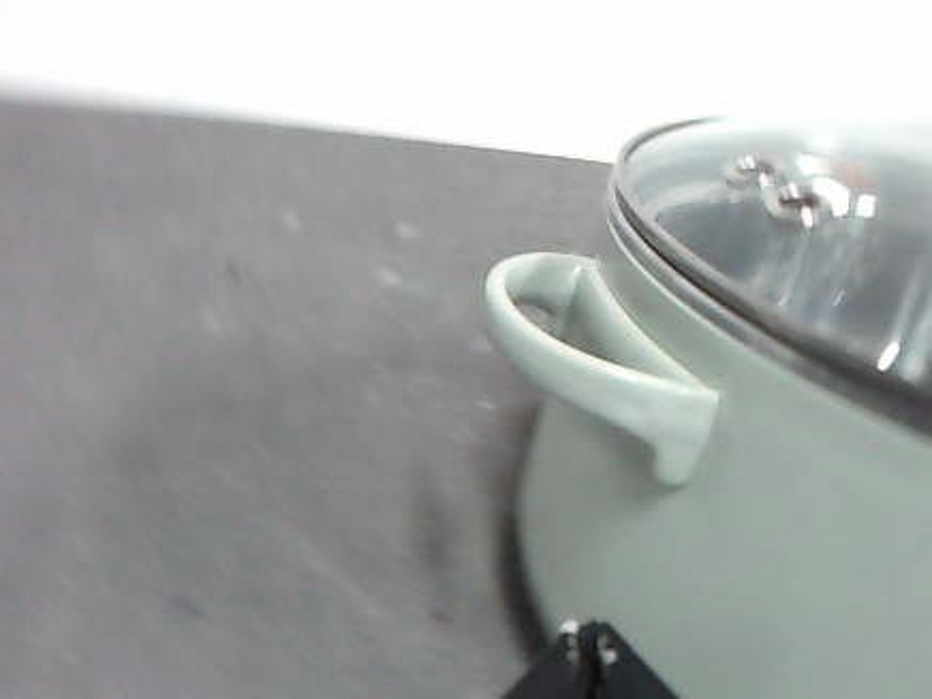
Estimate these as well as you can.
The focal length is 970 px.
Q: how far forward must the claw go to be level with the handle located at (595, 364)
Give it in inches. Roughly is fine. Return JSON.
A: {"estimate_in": 3}
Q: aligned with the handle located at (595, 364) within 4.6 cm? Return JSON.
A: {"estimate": true}
